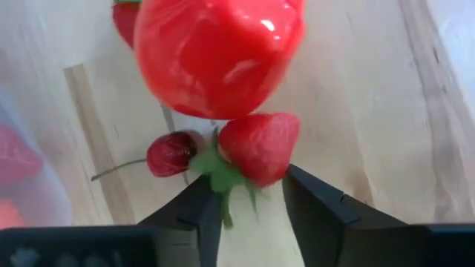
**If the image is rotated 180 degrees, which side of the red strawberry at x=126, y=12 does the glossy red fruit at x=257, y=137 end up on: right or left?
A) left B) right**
A

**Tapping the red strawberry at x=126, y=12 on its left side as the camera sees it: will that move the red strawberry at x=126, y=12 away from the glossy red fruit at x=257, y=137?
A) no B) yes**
A

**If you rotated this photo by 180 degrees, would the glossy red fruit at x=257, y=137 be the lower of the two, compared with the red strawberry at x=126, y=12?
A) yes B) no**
B

